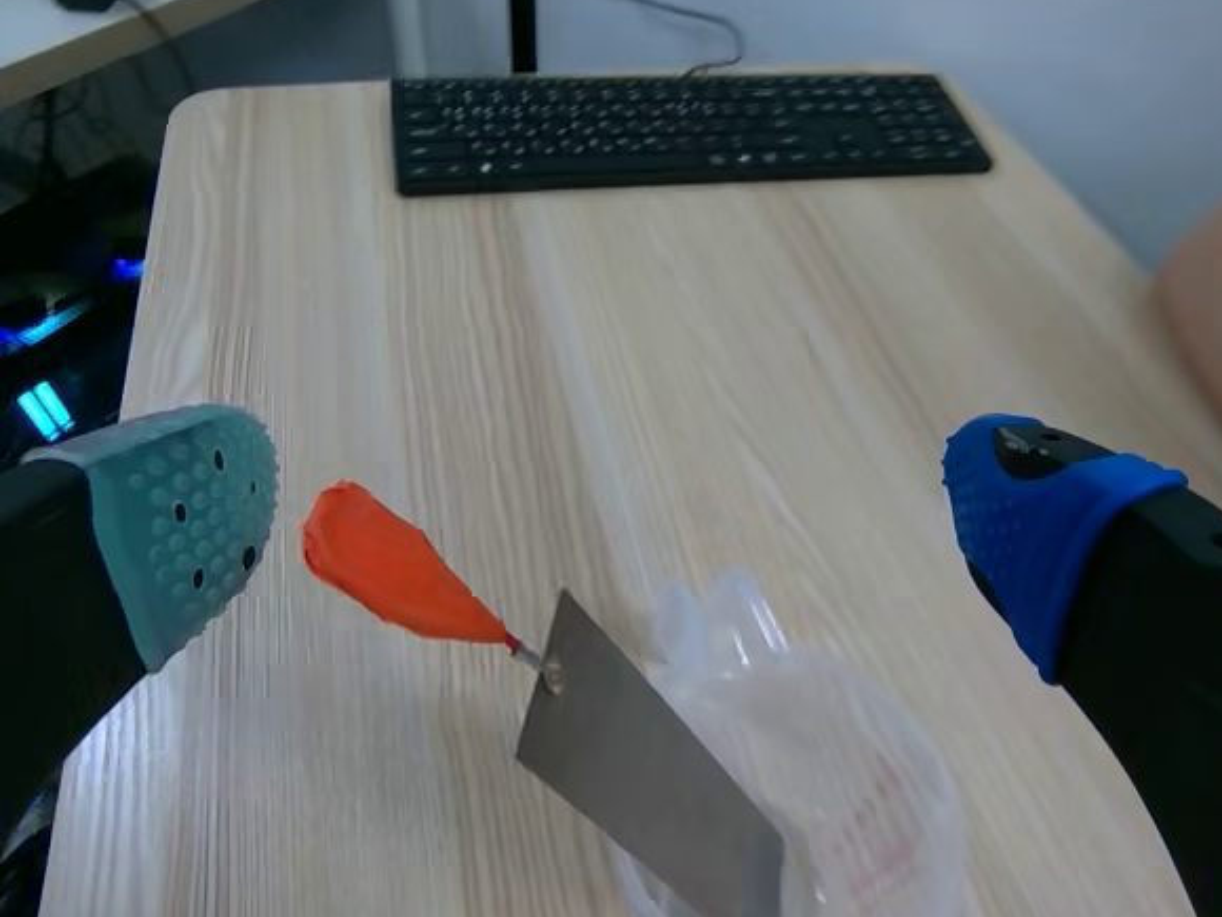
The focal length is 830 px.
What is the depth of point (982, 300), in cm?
49.9
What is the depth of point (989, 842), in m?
0.29
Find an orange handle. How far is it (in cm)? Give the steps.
Pixel: (390, 566)
Edge pixels: (311, 510), (488, 644)
Apparent span = sqrt((488 - 311)^2 + (644 - 510)^2) = 222 px
Actual span ≈ 4.5 cm
Distance = focal length * actual span / apparent span = 830 * 4.5 / 222 = 16.8 cm
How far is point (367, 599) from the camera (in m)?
0.15
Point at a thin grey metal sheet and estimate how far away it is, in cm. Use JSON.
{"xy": [643, 768], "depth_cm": 21.2}
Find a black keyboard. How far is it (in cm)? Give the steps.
Pixel: (685, 129)
Edge pixels: (392, 139), (962, 115)
Apparent span = sqrt((962 - 392)^2 + (139 - 115)^2) = 571 px
Actual span ≈ 41.1 cm
Distance = focal length * actual span / apparent span = 830 * 41.1 / 571 = 59.7 cm
